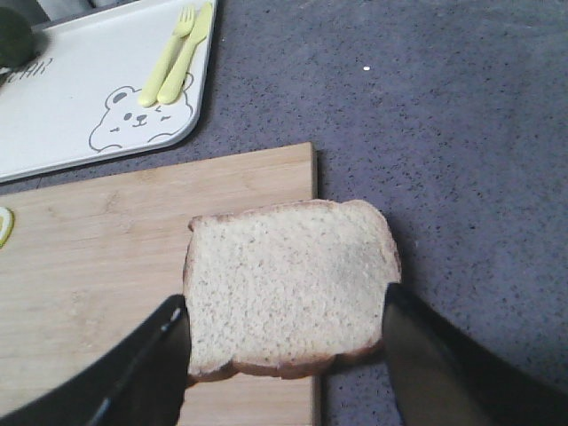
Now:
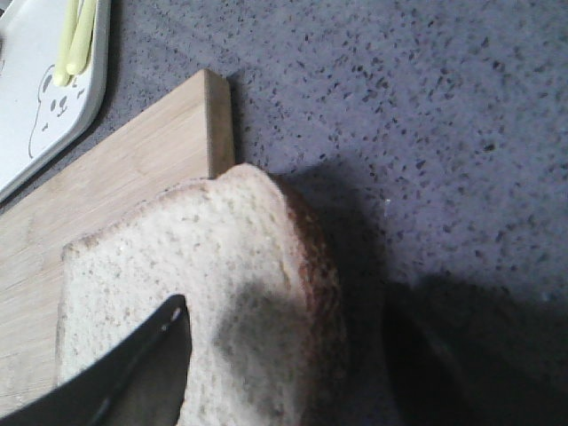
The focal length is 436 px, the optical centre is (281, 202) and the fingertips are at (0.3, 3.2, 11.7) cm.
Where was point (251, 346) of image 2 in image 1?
[361, 285]
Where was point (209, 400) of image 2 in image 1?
[330, 309]
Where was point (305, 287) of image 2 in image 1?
[397, 262]
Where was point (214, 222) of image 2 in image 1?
[336, 224]
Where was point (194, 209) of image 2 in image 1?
[321, 215]
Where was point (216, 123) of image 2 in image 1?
[314, 175]
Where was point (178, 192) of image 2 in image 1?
[310, 204]
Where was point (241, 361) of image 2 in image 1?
[354, 291]
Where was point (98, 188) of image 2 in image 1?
[202, 188]
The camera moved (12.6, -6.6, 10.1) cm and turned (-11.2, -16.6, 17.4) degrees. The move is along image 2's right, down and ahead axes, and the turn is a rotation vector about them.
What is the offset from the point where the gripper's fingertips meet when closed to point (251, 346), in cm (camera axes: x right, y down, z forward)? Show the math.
Match in image 1: (361, 285)
Lens distortion: small
Without the rotation = (361, 285) rotated by (11.2, 16.6, -17.4) degrees = (510, 153)
Shift in x = 510 − 251 = 259 px
Pixels from centre = 510 − 281 = 229 px
Depth = (focal length × move right − pixels from centre × move ahead) ÷ shift = (436 × 12.6 − 229 × 10.1) ÷ 259 = (5493.6 − 2312.9) ÷ 259 = 3180.7 ÷ 259 = 12.3 cm
Right of the camera = (x − centre x) × depth ÷ focal length = (251 − 281) × 12.3 ÷ 436 = -0.8 cm
Down from the camera = (y − centre y) × depth ÷ focal length = (346 − 202) × 12.3 ÷ 436 = 4.1 cm
From the fingertips = (right, down, depth) − fingertips = (-0.8, 4.1, 12.3) − (0.3, 3.2, 11.7) = (-1.1, 0.9, 0.6) cm
Would closing now pinch that exact spot? yes
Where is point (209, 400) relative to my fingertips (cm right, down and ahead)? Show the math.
Match in image 1: (330, 309)
Lens distortion: small
Without the rotation = (330, 309) rotated by (11.2, 16.6, -17.4) degrees = (481, 187)
Shift in x = 481 − 209 = 272 px
Pixels from centre = 481 − 281 = 200 px
Depth = (focal length × move right − pixels from centre × move ahead) ÷ shift = (436 × 12.6 − 200 × 10.1) ÷ 272 = (5493.6 − 2020) ÷ 272 = 3473.6 ÷ 272 = 12.8 cm
Right of the camera = (x − centre x) × depth ÷ focal length = (209 − 281) × 12.8 ÷ 436 = -2.1 cm
Down from the camera = (y − centre y) × depth ÷ focal length = (400 − 202) × 12.8 ÷ 436 = 5.8 cm
From the fingertips = (right, down, depth) − fingertips = (-2.1, 5.8, 12.8) − (0.3, 3.2, 11.7) = (-2.4, 2.6, 1.1) cm
Would closing now pinch that exact spot? no
